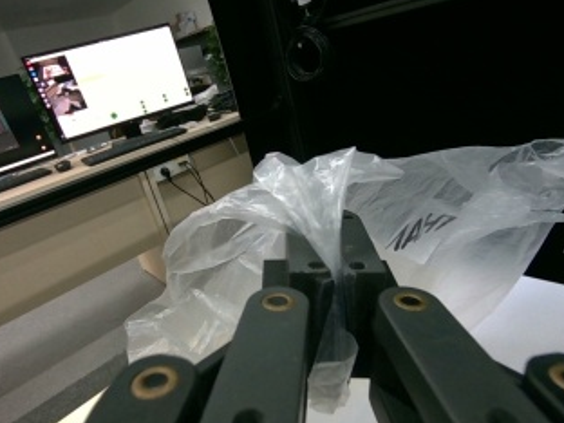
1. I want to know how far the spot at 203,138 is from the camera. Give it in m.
1.353 meters
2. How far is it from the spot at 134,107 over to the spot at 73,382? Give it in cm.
119.3 centimeters
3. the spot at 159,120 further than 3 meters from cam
no
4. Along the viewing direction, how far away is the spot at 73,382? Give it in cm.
158.2 centimeters
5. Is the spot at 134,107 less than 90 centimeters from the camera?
no
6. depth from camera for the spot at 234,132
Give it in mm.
1404 millimeters
